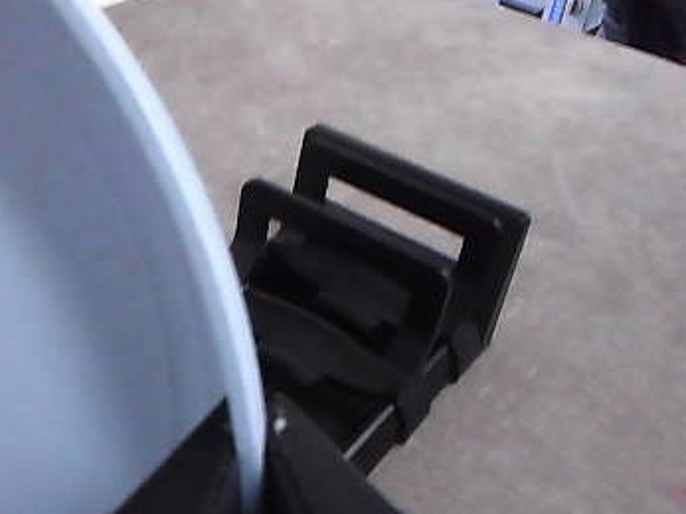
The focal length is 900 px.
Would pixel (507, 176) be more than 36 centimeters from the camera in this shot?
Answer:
Yes
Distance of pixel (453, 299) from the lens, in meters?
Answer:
Approximately 0.44 meters
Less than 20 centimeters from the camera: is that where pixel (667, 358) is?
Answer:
No
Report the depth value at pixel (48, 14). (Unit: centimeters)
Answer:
Approximately 12 centimeters
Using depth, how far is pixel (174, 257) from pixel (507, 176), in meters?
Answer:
Approximately 0.49 meters
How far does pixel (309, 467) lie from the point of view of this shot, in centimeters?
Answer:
Approximately 11 centimeters
